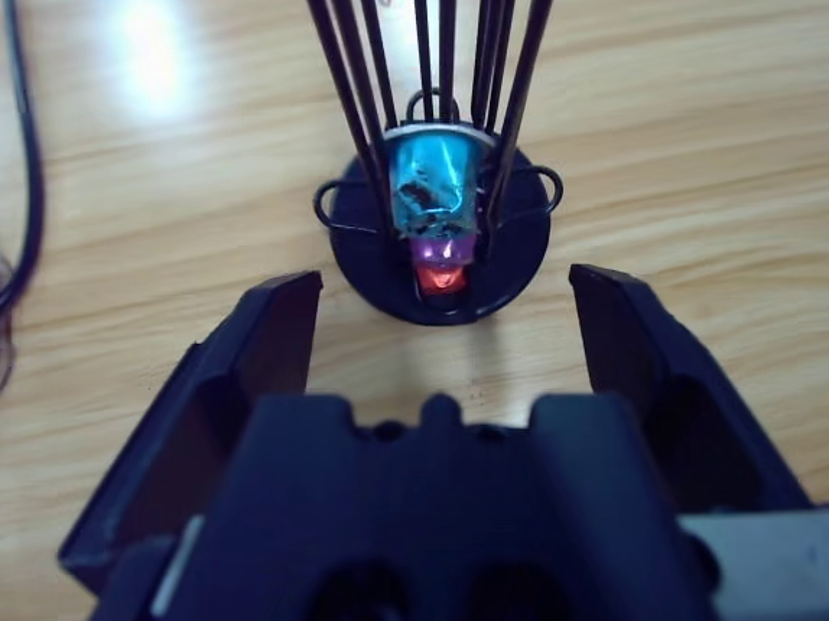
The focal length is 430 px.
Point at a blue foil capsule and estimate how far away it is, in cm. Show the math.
Pixel: (435, 162)
Edges: (437, 130), (437, 237)
Span in the image = 237 - 130 = 107 px
Physical span: about 3.0 cm
Depth = focal length * physical span / span in the image = 430 * 3.0 / 107 = 12.1 cm
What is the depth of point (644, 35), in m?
0.25
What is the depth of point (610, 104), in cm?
23.8
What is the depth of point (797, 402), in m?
0.20
